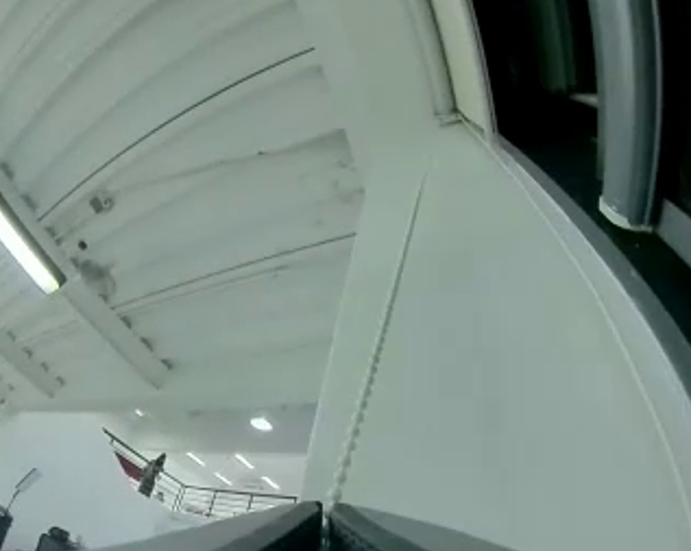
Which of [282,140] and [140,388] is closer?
[282,140]

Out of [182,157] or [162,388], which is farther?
[162,388]

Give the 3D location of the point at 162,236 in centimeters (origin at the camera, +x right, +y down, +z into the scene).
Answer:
(-87.5, -21.7, 148.8)

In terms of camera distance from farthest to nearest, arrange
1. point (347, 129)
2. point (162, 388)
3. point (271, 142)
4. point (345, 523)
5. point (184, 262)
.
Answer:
1. point (162, 388)
2. point (184, 262)
3. point (271, 142)
4. point (347, 129)
5. point (345, 523)

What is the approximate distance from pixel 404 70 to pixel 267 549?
0.928 m

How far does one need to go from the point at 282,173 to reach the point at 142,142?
1.983ft

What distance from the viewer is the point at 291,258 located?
149.5 centimetres

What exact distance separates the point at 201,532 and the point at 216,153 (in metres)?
1.380

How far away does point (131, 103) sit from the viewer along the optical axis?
1124mm

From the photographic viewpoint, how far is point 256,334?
1.799 m

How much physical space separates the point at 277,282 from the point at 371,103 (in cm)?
94.5

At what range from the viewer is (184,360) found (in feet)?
6.689

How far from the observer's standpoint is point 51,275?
4.153 ft

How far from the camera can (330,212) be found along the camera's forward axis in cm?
134.5

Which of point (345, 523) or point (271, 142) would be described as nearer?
point (345, 523)

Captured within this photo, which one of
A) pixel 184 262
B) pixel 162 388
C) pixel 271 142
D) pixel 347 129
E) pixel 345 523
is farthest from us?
pixel 162 388

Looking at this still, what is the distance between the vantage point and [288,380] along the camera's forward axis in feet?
5.692

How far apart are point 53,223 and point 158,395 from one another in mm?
1270

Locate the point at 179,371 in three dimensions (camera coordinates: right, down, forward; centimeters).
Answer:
(-114.6, 62.4, 203.4)

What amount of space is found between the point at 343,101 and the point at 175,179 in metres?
0.813

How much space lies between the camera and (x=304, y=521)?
75mm

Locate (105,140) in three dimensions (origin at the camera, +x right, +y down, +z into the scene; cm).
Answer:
(-100.0, -62.5, 121.6)

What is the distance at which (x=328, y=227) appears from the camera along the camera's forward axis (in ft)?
4.544
